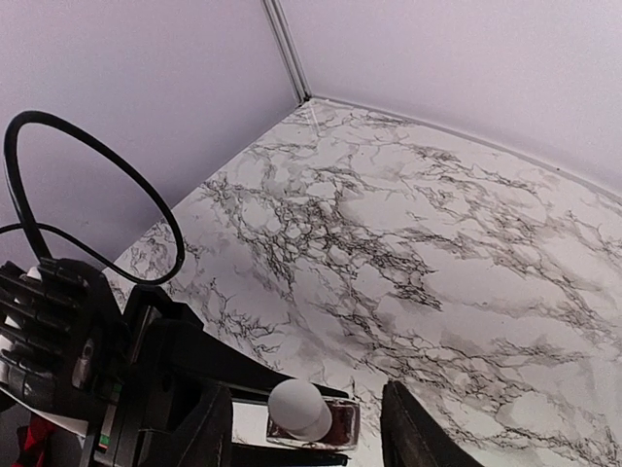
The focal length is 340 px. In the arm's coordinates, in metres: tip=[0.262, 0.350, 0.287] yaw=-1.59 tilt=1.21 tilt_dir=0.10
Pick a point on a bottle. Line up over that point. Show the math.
Bottle: pixel (307, 420)
Going straight down, the gripper lands at: (306, 400)
Offset right in the image ≈ 0.001 m
Offset up in the image ≈ -0.007 m
Image right, in the arm's axes = (cos(yaw), sin(yaw)) = (cos(-1.59), sin(-1.59)) = (-0.019, -1.000)
Image up, in the arm's axes = (-sin(yaw), cos(yaw)) = (1.000, -0.019)
Move = offset right × image right + offset up × image up = 0.001 × (-0.019, -1.000) + (-0.007) × (1.000, -0.019) = (-0.007, -0.001) m
Goal = tip + move = (0.262, 0.350) + (-0.007, -0.001) = (0.255, 0.349) m
Length of the move = √((-0.007)² + (-0.001)²) = 0.007 m
Already lined up (within 0.02 m)? 0.007 < 0.02, so yes
